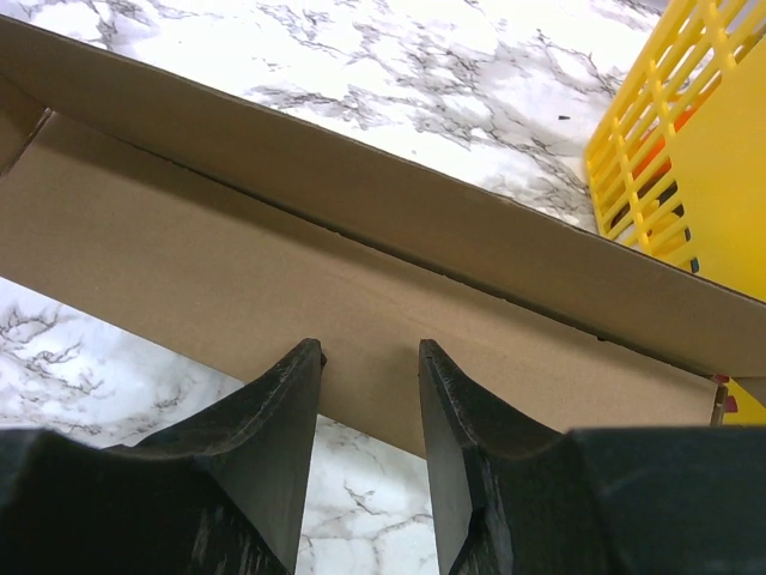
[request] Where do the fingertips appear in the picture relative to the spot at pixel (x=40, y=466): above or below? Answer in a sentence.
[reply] The fingertips appear above the spot at pixel (x=40, y=466) in the picture.
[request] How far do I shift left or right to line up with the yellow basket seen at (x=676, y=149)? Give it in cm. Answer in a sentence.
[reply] The lateral shift required before the jaws line up with the yellow basket seen at (x=676, y=149) is 17.1 cm to the right.
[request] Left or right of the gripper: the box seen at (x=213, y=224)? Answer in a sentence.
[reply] To center on the box seen at (x=213, y=224), the arm must translate left.
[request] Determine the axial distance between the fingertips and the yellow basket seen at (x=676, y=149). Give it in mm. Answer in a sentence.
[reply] In the pointing direction, the distance still to close between the jaws and the yellow basket seen at (x=676, y=149) is 148 mm.
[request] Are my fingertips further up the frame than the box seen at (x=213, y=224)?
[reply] No.
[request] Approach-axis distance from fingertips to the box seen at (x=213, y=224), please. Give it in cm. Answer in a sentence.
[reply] The gripper's remaining advance to be level with the box seen at (x=213, y=224) is 4.0 cm.
